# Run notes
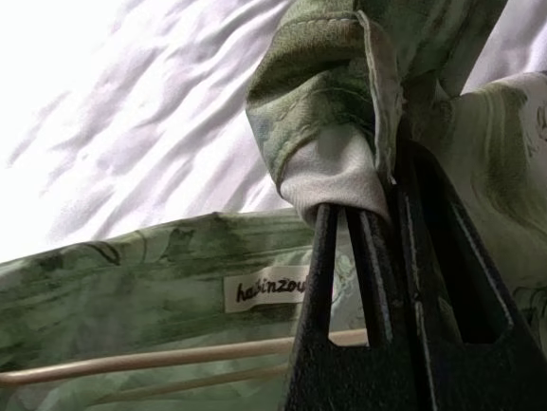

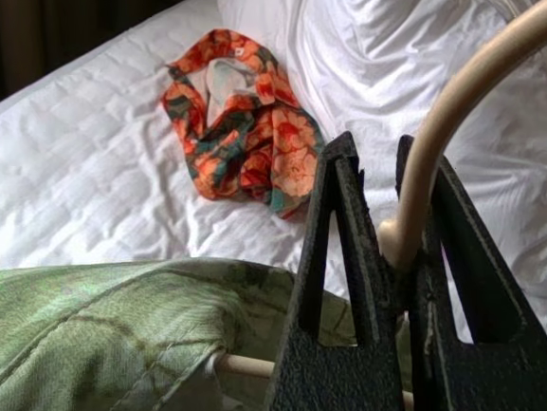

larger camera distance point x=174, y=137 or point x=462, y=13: point x=174, y=137
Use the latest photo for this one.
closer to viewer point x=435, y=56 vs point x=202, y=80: point x=435, y=56
